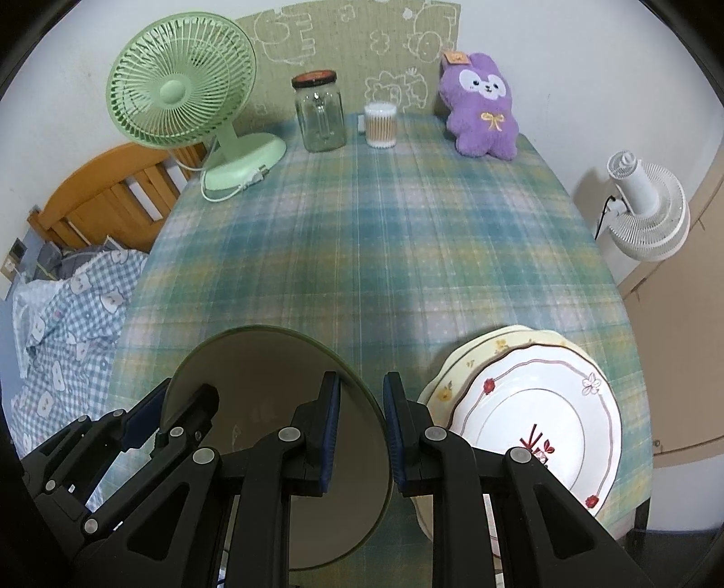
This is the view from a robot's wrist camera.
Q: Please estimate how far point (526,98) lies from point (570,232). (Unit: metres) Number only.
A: 0.345
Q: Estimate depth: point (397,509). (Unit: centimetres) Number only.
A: 19.1
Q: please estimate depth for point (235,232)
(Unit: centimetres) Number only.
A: 34.7
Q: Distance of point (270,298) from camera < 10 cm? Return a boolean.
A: False
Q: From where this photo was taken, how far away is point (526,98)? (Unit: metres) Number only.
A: 0.385
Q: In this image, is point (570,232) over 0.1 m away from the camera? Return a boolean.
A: True
